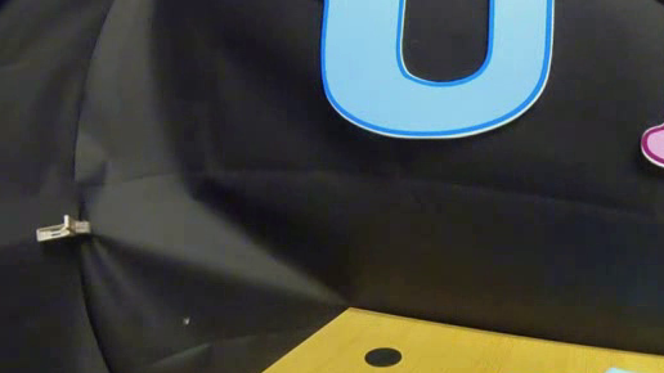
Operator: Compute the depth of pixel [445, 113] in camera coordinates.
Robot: 47.1 cm
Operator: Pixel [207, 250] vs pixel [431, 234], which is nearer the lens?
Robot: pixel [431, 234]
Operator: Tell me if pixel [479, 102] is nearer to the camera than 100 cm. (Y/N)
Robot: Y
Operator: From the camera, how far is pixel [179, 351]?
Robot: 65.8 cm
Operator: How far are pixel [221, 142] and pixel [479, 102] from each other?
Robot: 41.1 cm
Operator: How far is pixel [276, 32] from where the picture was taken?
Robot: 59.2 cm
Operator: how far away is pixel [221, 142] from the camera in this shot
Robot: 67.5 cm
